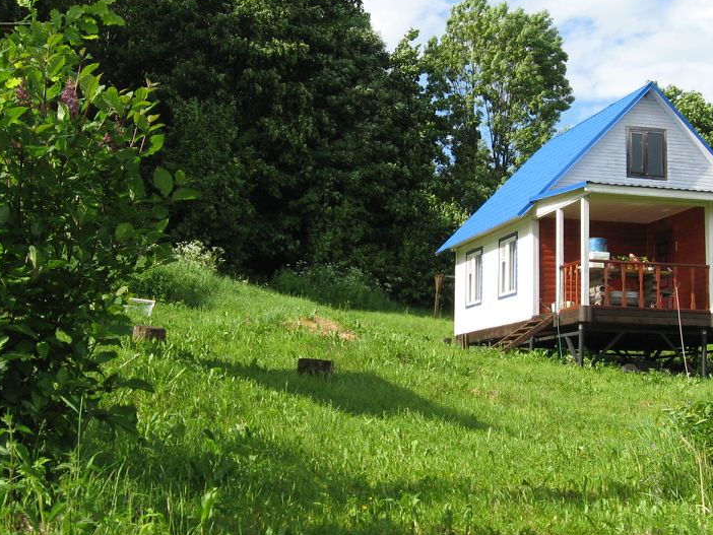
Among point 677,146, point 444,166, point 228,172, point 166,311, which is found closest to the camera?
point 166,311

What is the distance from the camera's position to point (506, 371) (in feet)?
56.9

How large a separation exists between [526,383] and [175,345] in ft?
21.6

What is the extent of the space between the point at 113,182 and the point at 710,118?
3700 cm

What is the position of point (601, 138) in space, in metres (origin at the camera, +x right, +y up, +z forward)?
(6.10, 3.21, 23.51)

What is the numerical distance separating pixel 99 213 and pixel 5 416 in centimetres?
116

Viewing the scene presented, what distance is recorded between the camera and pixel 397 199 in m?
35.7

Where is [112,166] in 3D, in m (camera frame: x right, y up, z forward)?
(-1.33, 0.55, 5.19)

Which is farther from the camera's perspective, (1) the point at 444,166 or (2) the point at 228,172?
(1) the point at 444,166

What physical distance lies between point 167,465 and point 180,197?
247 centimetres

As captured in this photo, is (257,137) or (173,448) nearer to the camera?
(173,448)

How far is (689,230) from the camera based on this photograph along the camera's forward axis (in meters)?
23.0

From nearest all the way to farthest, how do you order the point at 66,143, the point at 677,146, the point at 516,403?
the point at 66,143
the point at 516,403
the point at 677,146

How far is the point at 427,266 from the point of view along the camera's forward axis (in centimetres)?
3623

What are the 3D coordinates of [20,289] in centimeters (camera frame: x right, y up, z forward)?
(-180, -12, 514)

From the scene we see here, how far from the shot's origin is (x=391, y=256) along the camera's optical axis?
117 ft

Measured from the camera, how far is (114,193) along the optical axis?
207 inches

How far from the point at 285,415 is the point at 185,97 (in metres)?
25.9

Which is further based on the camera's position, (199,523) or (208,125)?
(208,125)

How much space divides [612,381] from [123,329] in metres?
13.8

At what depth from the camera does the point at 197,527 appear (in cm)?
537

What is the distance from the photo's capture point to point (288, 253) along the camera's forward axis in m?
35.4

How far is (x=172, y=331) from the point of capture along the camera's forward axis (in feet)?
48.2
